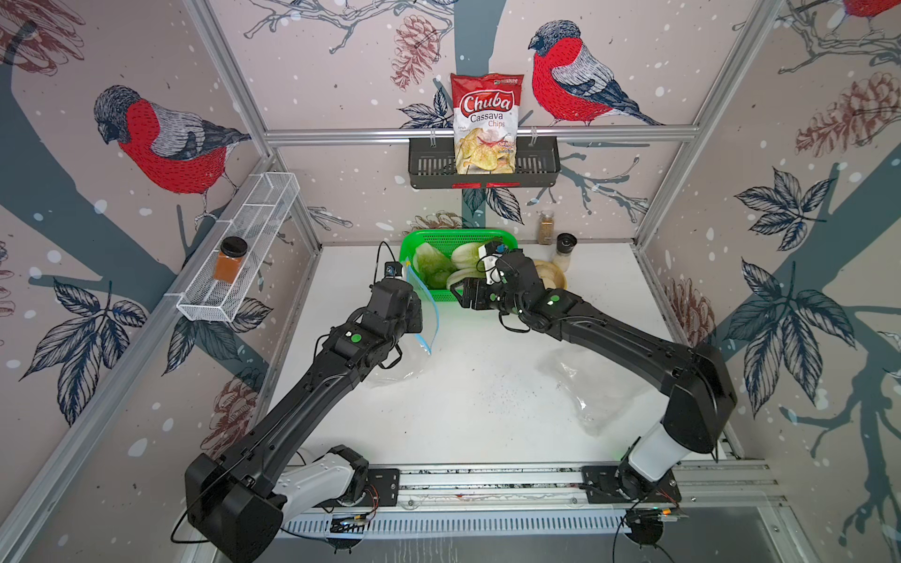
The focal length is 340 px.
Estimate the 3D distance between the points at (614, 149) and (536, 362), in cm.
68.2
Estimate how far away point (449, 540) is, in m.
0.69
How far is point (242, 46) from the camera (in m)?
0.79
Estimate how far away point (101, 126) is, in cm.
54.9
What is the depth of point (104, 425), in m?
0.50
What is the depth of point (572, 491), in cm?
74.7
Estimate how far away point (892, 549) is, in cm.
55.3
